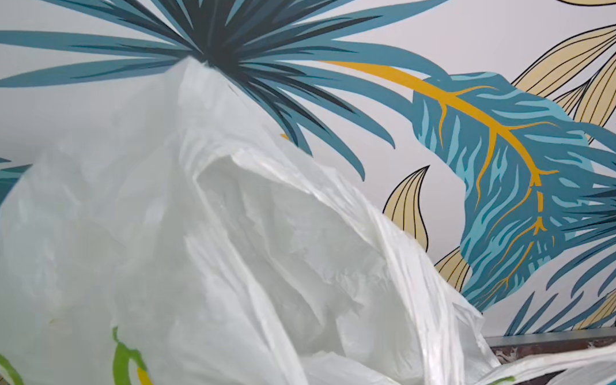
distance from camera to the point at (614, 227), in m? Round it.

About 0.65 metres.

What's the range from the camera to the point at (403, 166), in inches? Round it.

About 21 inches.

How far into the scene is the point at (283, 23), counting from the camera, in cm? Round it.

About 44 centimetres.

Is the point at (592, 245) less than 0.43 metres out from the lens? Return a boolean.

False

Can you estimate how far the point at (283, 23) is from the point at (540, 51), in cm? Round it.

About 32 centimetres.

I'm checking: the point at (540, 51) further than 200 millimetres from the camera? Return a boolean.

True

